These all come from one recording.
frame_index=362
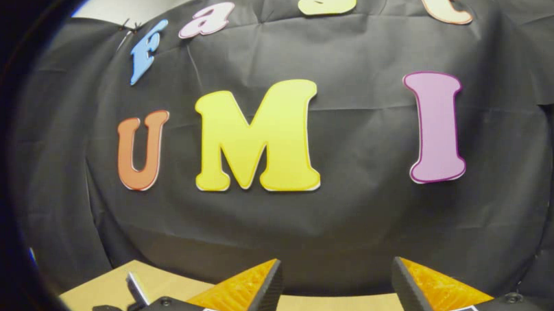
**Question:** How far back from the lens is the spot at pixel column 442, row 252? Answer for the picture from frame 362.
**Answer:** ~392 millimetres.

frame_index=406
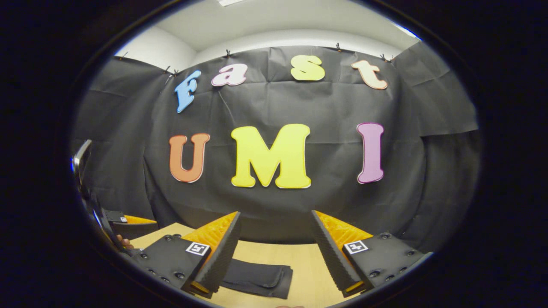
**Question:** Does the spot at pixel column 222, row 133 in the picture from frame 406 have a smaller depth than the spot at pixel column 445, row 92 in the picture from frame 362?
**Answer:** No.

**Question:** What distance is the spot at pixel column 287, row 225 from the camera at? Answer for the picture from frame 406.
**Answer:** ~530 millimetres.

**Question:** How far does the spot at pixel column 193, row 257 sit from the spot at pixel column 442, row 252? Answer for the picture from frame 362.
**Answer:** ~722 millimetres.

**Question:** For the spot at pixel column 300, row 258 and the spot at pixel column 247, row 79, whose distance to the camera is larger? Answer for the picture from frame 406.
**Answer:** The spot at pixel column 247, row 79.

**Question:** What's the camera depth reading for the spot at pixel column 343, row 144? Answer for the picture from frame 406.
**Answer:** ~521 millimetres.

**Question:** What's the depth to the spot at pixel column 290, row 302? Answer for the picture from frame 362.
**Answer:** ~474 millimetres.

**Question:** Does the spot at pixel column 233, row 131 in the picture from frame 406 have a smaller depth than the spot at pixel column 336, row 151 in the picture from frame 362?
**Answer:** No.

